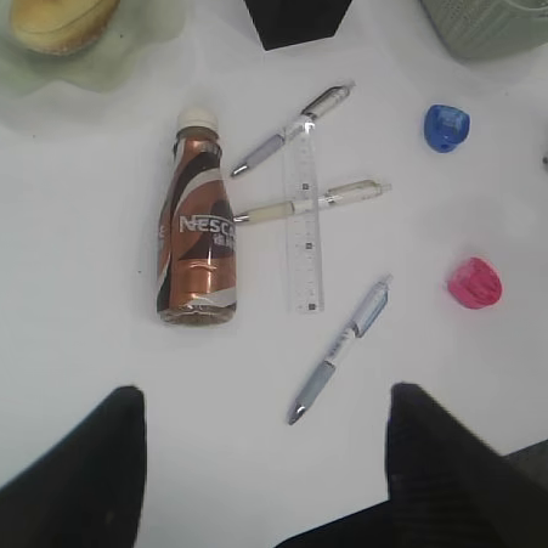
The brown Nescafe coffee bottle @ 198,295 is roughly 0.052 m across.
End to end, the brown Nescafe coffee bottle @ 198,295 spans about 0.165 m.
Between the brown Nescafe coffee bottle @ 198,295 and the ruler @ 303,232, the one that comes first in depth is the brown Nescafe coffee bottle.
Of the green basket @ 476,28 and the bread @ 50,26, the camera is closer to the bread.
